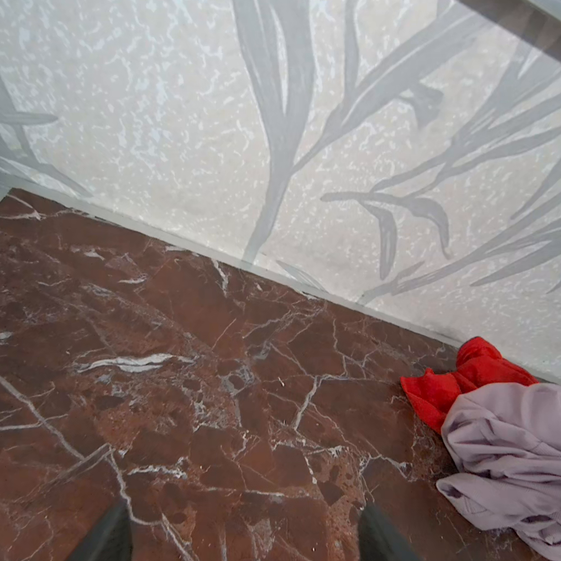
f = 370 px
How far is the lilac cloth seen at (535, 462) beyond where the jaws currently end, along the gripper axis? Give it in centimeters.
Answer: 22.0 cm
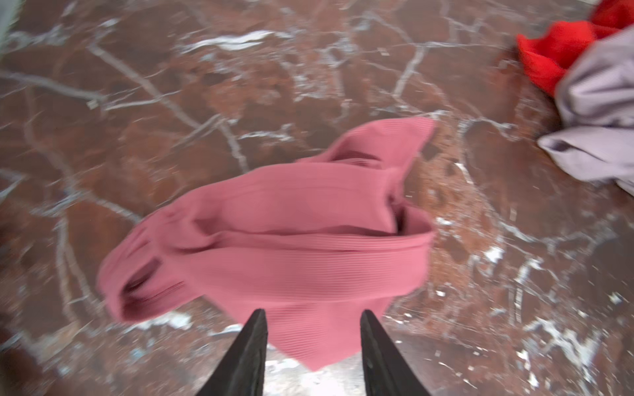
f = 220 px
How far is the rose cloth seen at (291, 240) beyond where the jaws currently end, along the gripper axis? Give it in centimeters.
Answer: 6.5 cm
